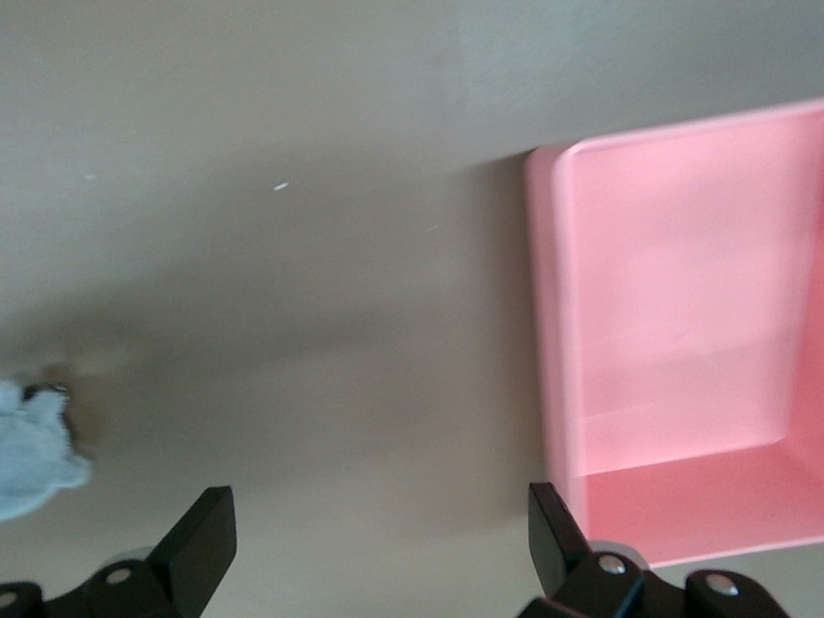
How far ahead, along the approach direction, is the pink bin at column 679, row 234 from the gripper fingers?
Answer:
232 mm
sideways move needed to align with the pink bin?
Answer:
219 mm to the right
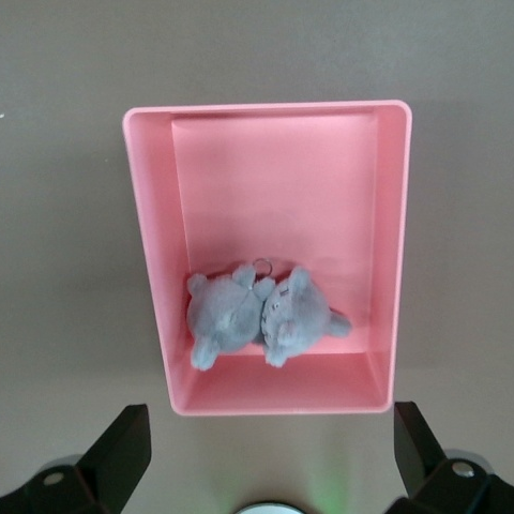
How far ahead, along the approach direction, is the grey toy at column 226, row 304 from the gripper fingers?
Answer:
285 mm
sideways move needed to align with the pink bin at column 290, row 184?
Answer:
4 mm to the right
